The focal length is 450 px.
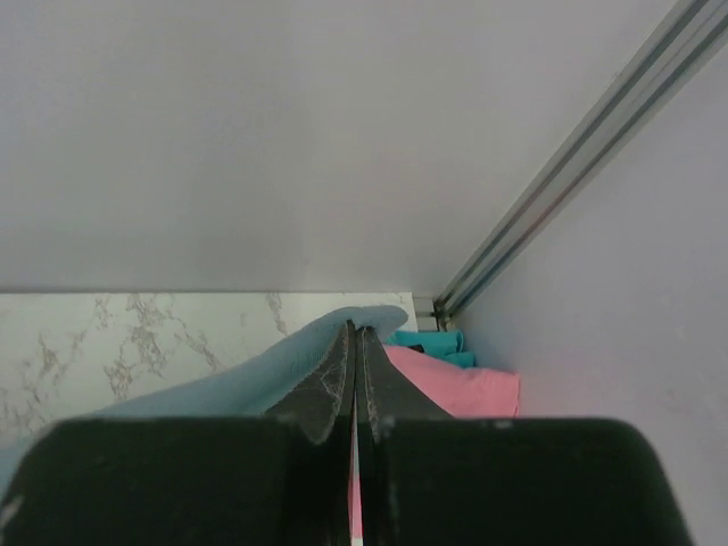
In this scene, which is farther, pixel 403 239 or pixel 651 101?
pixel 403 239

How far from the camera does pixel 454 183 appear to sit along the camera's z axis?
43.0 centimetres

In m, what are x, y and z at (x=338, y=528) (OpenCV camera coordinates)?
(-0.004, 0.039, 0.067)

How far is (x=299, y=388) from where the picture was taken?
93mm

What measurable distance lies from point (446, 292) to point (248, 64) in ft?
1.419

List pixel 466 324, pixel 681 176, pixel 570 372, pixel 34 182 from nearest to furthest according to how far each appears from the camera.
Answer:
pixel 681 176, pixel 34 182, pixel 570 372, pixel 466 324

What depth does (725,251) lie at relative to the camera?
279 mm

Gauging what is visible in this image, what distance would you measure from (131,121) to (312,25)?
0.155 metres

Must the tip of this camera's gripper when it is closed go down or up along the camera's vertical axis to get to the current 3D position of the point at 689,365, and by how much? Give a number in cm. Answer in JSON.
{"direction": "down", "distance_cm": 4.2}

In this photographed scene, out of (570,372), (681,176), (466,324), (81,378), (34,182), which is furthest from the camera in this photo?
(466,324)

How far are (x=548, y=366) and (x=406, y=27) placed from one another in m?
0.344

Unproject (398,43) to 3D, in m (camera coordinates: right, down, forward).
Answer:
(0.024, -0.153, 0.294)

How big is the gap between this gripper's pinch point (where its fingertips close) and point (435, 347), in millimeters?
474

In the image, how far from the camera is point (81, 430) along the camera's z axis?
0.033 m

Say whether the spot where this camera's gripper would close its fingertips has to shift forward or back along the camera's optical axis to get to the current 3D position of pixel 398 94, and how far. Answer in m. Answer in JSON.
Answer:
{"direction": "forward", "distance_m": 0.183}

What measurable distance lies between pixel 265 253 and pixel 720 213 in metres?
0.410

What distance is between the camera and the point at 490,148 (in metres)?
0.391

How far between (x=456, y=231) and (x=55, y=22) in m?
0.393

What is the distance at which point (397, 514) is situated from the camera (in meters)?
0.031

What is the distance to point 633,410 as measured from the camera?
34.9 centimetres

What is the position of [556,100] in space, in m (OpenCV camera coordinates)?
(0.154, -0.137, 0.349)

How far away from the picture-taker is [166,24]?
26.8cm

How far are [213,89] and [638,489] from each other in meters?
0.340

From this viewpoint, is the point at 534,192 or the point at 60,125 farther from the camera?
the point at 534,192

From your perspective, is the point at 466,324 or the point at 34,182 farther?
the point at 466,324

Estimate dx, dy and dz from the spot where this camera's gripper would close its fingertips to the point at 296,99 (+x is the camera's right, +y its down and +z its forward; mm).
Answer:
(-46, -149, 177)

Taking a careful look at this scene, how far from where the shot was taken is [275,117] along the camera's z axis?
1.114 feet
